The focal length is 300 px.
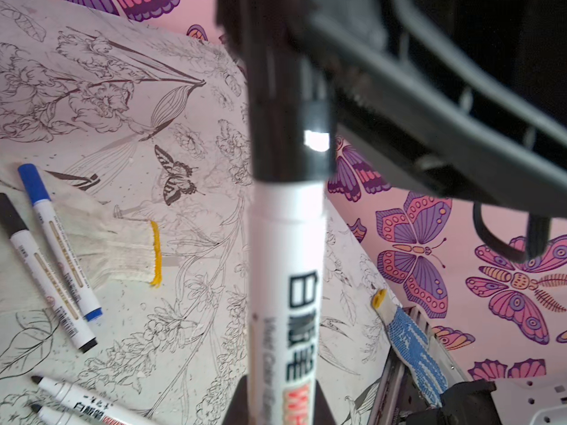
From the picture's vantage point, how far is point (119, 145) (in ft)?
1.221

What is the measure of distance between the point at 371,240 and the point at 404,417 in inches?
14.08

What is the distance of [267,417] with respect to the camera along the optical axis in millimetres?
58

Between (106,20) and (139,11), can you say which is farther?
(139,11)

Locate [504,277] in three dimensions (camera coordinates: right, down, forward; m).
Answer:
(0.445, 0.123, 0.614)

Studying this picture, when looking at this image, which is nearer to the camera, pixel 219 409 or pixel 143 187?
pixel 219 409

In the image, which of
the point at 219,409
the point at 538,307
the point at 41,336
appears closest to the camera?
the point at 41,336

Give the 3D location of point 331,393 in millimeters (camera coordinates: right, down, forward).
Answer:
(63, 225, 397)

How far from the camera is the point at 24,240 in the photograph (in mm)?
235

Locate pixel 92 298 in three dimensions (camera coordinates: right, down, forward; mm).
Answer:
(-158, 67, 247)

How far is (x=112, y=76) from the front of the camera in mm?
425

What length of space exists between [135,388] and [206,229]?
19.0cm

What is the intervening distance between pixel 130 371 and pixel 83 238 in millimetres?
119

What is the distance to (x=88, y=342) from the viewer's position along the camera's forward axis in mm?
233

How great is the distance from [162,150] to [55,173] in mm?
138

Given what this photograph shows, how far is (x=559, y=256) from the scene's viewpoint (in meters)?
0.571

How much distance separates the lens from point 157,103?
0.461 metres

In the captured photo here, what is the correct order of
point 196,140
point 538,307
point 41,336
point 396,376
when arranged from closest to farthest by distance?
1. point 41,336
2. point 196,140
3. point 396,376
4. point 538,307

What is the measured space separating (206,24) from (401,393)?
0.762m

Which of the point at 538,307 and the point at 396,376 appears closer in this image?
the point at 396,376

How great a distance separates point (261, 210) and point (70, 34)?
0.513 m

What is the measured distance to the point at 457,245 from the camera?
64.0cm

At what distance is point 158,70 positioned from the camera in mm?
506
